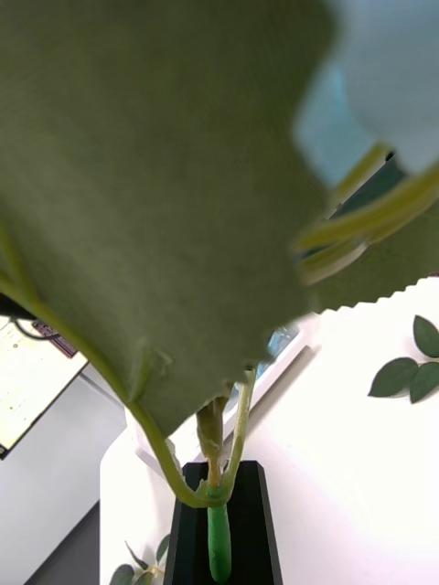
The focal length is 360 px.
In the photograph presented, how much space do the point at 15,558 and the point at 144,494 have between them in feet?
7.844

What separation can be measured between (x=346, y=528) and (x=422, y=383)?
0.186 meters

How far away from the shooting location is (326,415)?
0.507 meters

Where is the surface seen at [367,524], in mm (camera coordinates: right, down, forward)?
(154, 233, 359)

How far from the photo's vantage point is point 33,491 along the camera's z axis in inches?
90.24

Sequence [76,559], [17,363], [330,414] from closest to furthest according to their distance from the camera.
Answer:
[330,414] < [17,363] < [76,559]

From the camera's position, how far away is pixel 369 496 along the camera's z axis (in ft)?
1.239

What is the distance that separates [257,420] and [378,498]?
25.9 centimetres

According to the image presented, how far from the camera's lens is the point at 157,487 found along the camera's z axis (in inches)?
26.78

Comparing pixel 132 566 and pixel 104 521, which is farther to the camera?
pixel 104 521

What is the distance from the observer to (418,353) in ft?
1.534

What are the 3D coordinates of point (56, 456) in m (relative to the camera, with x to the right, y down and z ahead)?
(-1.024, 1.054, 2.303)

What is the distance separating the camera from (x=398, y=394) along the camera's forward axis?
1.457ft

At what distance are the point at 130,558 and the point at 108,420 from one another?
1.917 metres

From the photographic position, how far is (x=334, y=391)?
20.90 inches

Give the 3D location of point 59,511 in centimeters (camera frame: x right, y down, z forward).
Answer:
(-103.2, 145.3, 236.9)

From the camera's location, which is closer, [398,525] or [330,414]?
[398,525]

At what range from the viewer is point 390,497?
1.187 feet

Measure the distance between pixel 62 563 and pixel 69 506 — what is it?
1.016 ft

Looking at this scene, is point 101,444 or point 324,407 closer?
point 324,407

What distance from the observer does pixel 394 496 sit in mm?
359

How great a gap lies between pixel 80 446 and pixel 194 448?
2022 mm

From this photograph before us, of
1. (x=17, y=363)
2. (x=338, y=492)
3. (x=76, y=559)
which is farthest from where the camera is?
(x=76, y=559)
